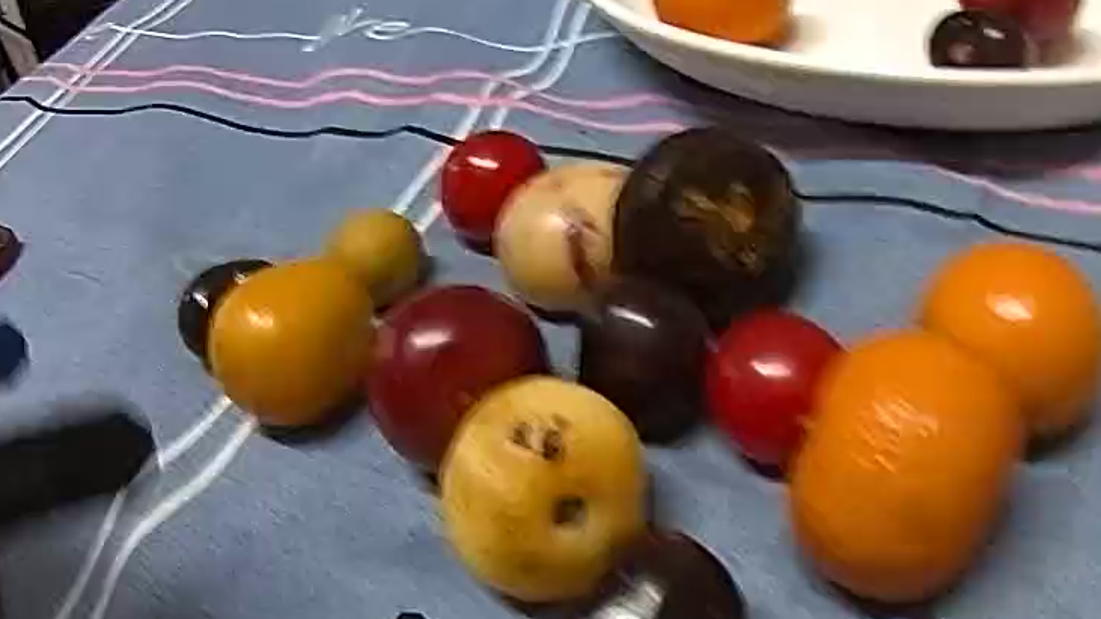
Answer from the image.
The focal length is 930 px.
Query: If you flipped this picture across its vertical axis, on which side of the pale yellow fruit @ (544, 487) would the big orange @ (905, 464) be: left or right?
Result: Left.
Query: Reading this photo left to right like a line of text, which comes first, the big orange @ (905, 464) or the pale yellow fruit @ (544, 487)?
Result: The pale yellow fruit.
